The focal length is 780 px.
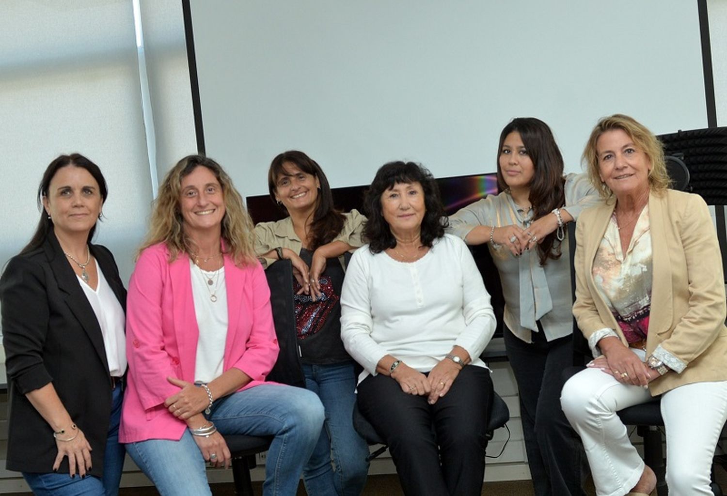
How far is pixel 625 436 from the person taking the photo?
7.66ft

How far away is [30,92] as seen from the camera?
3910mm

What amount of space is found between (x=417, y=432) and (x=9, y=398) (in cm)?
122

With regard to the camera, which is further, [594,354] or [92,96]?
[92,96]

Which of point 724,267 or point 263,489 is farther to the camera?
point 724,267

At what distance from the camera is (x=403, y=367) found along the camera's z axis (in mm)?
2570

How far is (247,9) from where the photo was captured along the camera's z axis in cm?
383

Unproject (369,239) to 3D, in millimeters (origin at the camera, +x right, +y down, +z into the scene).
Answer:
(22, -33, 2859)

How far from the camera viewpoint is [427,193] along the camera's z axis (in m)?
2.84

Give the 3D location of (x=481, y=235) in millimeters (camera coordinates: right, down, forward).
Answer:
(430, -47, 2828)

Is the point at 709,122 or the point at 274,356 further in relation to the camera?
the point at 709,122

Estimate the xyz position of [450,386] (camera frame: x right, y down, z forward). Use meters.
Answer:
(0.28, 0.45, 2.54)

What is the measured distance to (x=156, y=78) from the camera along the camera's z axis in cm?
389

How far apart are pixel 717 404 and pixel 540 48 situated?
1996 millimetres

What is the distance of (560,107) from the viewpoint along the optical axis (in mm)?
3645

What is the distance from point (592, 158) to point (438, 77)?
1.29 metres

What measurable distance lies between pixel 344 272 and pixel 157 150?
55.9 inches

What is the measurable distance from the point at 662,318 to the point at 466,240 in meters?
0.78

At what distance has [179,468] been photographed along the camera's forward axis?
2.24 m

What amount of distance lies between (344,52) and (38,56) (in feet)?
5.08

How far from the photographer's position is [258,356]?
255cm
